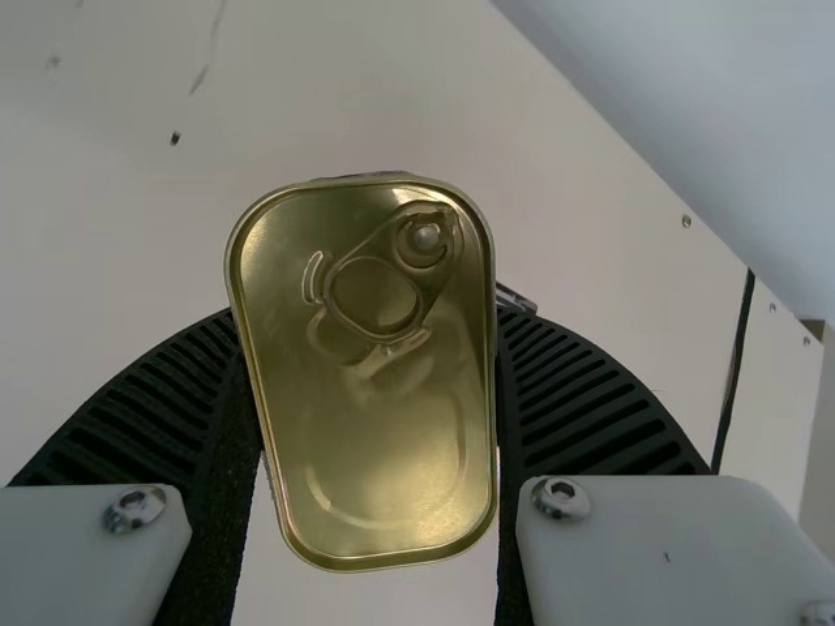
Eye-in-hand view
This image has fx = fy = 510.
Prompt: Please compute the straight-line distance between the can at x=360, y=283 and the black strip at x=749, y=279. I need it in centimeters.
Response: roughly 70.8 cm

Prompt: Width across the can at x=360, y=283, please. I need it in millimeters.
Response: roughly 52 mm

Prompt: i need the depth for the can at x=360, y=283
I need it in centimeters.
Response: roughly 10.6 cm

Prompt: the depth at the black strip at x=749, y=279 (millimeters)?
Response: roughly 657 mm

